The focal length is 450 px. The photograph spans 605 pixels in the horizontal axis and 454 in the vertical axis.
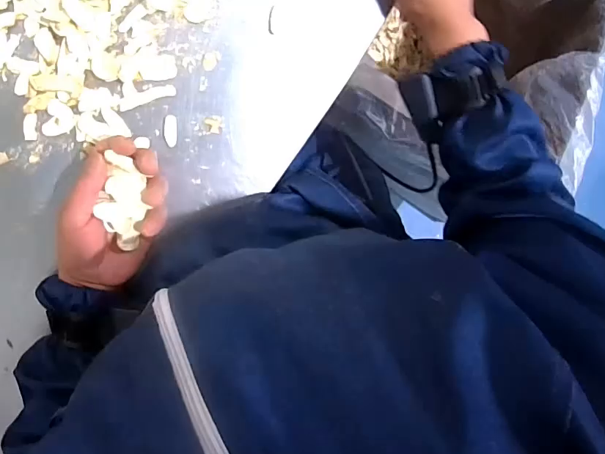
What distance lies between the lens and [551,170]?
1.145 feet

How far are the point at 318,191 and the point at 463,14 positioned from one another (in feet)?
0.720

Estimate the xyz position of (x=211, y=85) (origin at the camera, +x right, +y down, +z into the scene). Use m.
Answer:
(-0.082, -0.130, 0.395)

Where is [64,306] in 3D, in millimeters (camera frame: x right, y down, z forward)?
(-205, 78, 358)

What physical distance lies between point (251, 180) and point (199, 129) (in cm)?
7.0

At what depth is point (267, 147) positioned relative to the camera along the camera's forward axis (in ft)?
1.383

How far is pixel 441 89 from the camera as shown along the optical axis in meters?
0.395

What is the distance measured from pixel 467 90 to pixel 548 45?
621 mm

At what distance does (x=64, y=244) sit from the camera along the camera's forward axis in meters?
0.347

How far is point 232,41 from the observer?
1.277 ft

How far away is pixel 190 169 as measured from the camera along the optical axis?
0.408 m

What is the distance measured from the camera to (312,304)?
9.41 inches

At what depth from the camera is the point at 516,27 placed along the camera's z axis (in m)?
0.806

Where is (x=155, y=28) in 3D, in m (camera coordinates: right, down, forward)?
(-0.132, -0.182, 0.370)

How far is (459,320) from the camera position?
0.674 ft

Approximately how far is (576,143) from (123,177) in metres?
0.570
